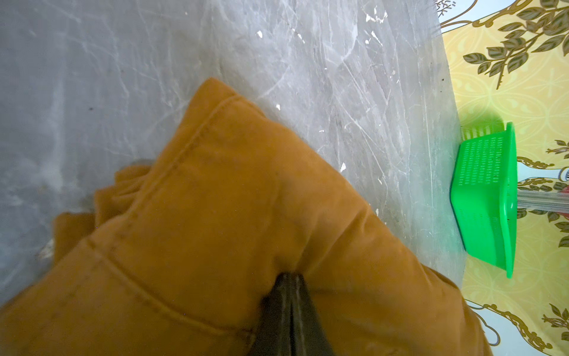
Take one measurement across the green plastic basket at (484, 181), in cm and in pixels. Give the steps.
Real size ≈ 33.2 cm
Edges: (483, 135), (483, 260)
Apparent size = 260 − 135 = 125 px
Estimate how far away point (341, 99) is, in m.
0.20
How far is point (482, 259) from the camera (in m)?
0.58
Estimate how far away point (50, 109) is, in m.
0.08
